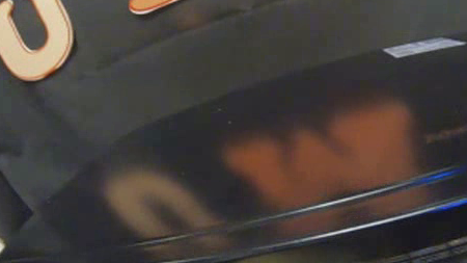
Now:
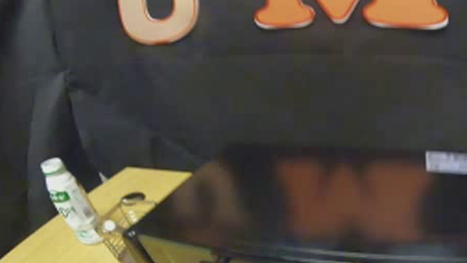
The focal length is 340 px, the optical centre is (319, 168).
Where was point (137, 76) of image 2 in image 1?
[46, 117]
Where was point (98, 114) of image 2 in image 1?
[31, 175]
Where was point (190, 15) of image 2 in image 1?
[65, 31]
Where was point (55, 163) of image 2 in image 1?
out of view
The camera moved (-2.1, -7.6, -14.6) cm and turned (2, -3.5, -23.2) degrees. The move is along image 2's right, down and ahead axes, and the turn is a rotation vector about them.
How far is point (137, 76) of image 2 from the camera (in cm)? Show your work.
In image 1: (46, 117)
Lens distortion: too large to triangulate
Depth ≈ 81.3 cm
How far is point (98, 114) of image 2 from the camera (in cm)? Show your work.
In image 1: (31, 175)
Lens distortion: too large to triangulate
Depth ≈ 92.8 cm
